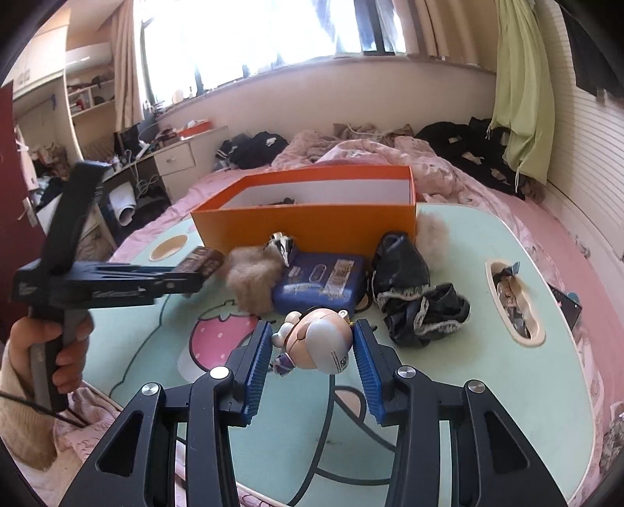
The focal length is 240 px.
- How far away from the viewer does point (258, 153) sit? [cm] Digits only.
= 131.3
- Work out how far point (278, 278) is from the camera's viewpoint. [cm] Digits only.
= 19.6
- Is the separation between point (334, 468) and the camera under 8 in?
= Yes.
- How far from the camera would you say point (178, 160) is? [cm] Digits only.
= 126.3
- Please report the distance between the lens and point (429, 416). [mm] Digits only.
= 52
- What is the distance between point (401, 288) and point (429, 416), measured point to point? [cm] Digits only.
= 10.1
